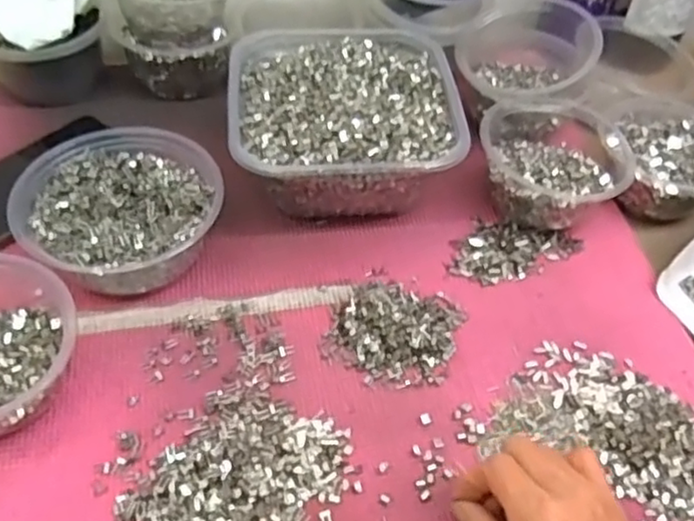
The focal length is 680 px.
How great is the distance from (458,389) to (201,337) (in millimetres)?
175

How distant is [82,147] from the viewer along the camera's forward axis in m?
0.500

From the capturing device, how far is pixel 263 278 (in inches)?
19.65

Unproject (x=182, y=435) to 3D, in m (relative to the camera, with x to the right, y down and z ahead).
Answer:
(-0.099, 0.105, 0.414)

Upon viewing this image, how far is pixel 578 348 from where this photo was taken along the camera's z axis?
0.464 metres

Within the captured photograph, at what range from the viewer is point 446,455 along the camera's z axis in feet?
1.352

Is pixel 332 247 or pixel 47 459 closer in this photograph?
pixel 47 459

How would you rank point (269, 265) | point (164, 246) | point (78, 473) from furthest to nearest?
1. point (269, 265)
2. point (164, 246)
3. point (78, 473)

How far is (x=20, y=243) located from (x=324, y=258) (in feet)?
0.672

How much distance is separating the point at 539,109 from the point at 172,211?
1.000 ft

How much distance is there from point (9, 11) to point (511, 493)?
534 millimetres

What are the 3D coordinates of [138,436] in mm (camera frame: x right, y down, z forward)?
(-126, 106, 415)

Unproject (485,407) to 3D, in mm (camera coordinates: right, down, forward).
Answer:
(89, 95, 436)

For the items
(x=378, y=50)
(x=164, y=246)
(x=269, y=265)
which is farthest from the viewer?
(x=378, y=50)

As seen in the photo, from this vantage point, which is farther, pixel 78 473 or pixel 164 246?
pixel 164 246

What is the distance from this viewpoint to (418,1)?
0.585m

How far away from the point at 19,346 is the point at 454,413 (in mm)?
269

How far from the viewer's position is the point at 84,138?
0.503m

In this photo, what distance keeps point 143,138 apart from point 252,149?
9.0 cm

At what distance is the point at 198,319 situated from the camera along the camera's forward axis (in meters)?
0.470

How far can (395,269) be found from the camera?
0.508m

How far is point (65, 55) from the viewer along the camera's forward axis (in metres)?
0.575

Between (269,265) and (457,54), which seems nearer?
(269,265)
